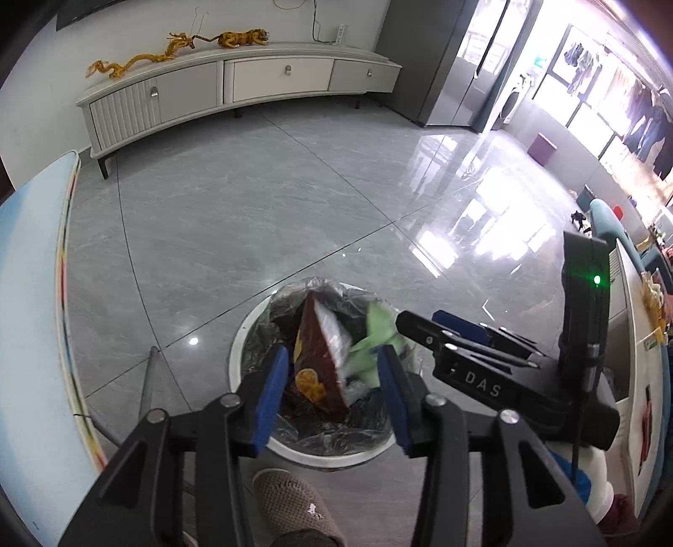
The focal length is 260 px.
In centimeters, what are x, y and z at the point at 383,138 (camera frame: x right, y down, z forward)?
(27.3, -78.6, 122.5)

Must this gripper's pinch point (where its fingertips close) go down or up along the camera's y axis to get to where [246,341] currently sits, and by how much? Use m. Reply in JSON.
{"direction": "down", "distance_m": 0.036}

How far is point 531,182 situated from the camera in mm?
1655

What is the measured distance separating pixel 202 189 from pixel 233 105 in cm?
52.4

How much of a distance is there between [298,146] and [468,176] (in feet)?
3.161

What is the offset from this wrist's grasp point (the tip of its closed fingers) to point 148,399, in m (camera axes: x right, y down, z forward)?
(-0.302, 0.154, 0.182)

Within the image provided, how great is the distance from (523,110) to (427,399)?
4.070m

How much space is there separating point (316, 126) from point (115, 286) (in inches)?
45.24

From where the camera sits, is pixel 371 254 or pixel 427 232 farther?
pixel 427 232

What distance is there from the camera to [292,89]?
1.037m

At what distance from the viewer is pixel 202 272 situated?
61.8 centimetres

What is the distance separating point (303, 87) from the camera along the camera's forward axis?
105.6 cm

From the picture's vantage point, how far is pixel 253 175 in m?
0.850

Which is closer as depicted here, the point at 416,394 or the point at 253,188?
the point at 416,394

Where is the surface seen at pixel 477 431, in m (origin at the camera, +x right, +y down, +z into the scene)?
(0.048, 0.049, 0.065)

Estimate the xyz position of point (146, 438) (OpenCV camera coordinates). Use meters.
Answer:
(-0.057, 0.047, 0.053)

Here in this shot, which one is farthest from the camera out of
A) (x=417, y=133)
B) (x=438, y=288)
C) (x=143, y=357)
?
(x=417, y=133)

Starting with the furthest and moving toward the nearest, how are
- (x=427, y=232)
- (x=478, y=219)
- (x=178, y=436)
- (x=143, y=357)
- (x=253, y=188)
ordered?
1. (x=478, y=219)
2. (x=427, y=232)
3. (x=253, y=188)
4. (x=143, y=357)
5. (x=178, y=436)

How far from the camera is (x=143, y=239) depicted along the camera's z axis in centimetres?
62.4

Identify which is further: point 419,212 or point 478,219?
point 478,219

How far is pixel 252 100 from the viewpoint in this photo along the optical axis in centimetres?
96.0

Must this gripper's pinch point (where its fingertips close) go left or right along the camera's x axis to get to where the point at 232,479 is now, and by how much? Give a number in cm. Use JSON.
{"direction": "left", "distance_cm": 2.5}

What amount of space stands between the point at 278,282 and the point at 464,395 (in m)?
0.585

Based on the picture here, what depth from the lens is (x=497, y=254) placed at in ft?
3.069

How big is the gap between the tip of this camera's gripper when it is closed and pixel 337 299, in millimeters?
197

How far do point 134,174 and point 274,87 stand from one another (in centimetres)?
76.5

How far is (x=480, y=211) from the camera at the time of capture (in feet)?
3.524
